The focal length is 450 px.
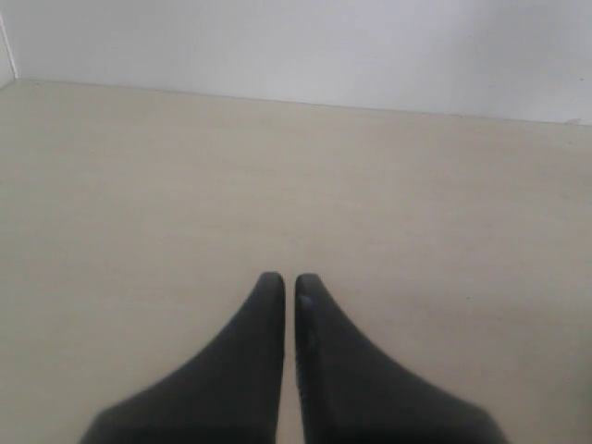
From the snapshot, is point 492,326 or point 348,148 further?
point 348,148

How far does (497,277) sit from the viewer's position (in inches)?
15.32

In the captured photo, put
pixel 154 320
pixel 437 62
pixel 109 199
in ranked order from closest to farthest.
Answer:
1. pixel 154 320
2. pixel 109 199
3. pixel 437 62

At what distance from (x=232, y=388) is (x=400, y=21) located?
57.0 centimetres

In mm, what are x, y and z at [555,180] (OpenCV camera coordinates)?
(295, -23, 519)

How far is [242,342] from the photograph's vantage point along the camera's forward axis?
3.15 inches

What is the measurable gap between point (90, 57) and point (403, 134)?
43.9 cm

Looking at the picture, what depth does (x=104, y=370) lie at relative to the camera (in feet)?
0.985

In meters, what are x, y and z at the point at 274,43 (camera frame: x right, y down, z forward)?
(-0.026, -0.204, 0.588)

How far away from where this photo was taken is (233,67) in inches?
24.24

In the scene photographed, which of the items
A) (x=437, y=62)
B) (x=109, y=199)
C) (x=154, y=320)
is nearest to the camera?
(x=154, y=320)

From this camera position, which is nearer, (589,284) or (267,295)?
(267,295)

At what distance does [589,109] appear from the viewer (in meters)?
0.615

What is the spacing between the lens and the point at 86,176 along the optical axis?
484 mm

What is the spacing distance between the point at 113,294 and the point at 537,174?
46.7cm

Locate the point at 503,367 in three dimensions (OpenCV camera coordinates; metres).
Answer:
(0.144, 0.115, 0.317)

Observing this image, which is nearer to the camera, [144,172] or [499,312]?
[499,312]

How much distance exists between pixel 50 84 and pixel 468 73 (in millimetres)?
590

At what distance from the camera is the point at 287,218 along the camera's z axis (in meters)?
0.441

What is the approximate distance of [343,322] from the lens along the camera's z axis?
84 mm

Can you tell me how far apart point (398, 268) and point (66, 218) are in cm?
30.6

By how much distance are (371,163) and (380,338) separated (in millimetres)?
250

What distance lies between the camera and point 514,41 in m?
0.565
